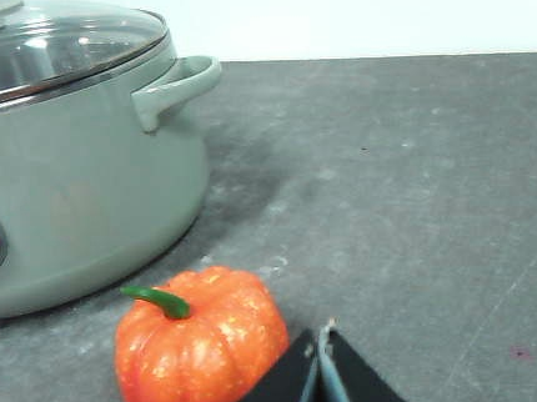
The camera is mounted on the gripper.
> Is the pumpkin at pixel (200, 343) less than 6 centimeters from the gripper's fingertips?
No
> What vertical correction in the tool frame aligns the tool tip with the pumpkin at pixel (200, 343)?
Down 6.1 centimeters
